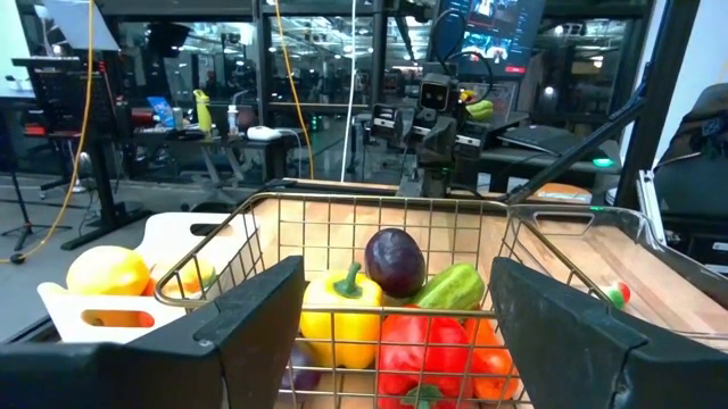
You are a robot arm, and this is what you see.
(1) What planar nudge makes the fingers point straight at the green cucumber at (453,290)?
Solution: 7.3 centimeters to the right, 14.1 centimeters down
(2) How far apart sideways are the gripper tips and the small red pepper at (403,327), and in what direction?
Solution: 1.6 centimeters to the right
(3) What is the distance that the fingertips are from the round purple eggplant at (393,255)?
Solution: 23.3 centimeters
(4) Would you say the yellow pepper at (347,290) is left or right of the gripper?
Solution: left
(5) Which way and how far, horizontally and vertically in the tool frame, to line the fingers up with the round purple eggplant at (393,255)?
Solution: 1.3 centimeters to the right, 10.1 centimeters down
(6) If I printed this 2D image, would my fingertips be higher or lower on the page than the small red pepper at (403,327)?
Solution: higher
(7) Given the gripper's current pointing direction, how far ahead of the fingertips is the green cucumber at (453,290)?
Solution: 21.3 centimeters
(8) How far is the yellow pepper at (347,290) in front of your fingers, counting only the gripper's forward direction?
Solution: 17.4 centimeters
